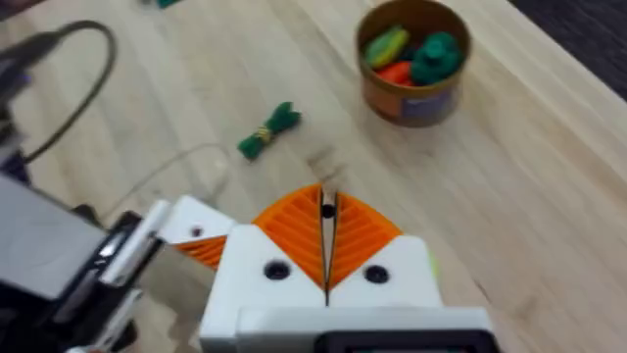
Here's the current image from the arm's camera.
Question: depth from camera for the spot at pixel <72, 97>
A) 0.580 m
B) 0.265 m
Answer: A) 0.580 m

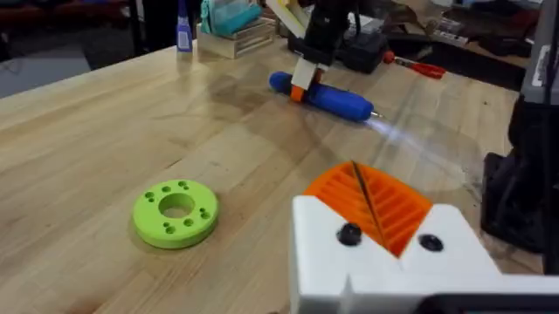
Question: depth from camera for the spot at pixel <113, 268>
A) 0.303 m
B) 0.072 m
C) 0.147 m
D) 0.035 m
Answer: A) 0.303 m

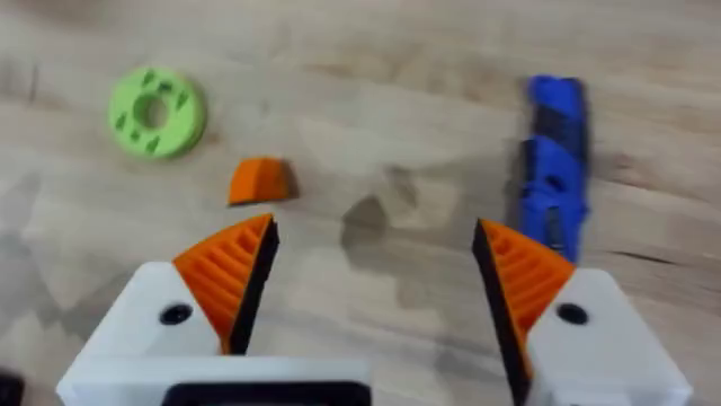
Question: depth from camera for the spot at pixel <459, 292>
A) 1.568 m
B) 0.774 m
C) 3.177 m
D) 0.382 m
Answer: D) 0.382 m

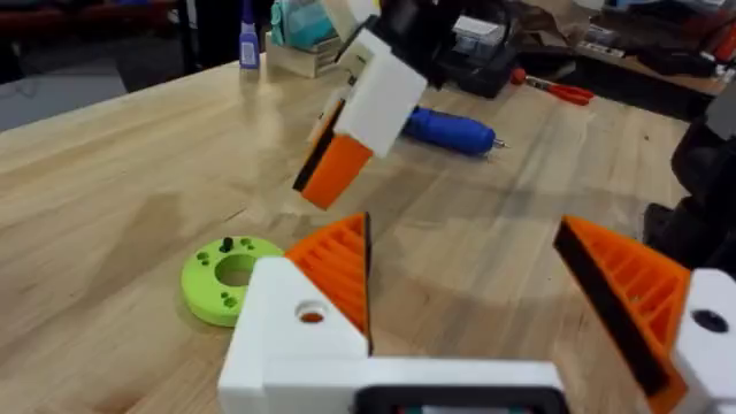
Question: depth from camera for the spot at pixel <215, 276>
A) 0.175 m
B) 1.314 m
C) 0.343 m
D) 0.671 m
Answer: C) 0.343 m

